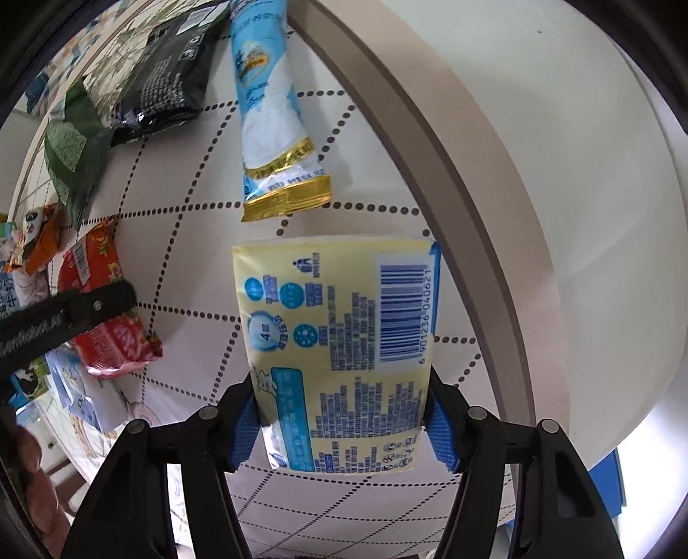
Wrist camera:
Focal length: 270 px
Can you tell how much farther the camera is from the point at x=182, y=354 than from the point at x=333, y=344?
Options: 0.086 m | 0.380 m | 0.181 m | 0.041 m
0.086 m
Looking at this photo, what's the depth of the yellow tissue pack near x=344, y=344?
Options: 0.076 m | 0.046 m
0.076 m
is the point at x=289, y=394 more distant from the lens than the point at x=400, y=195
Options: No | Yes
No
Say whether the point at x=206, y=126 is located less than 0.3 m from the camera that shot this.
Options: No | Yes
Yes
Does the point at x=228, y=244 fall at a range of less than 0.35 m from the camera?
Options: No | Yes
Yes
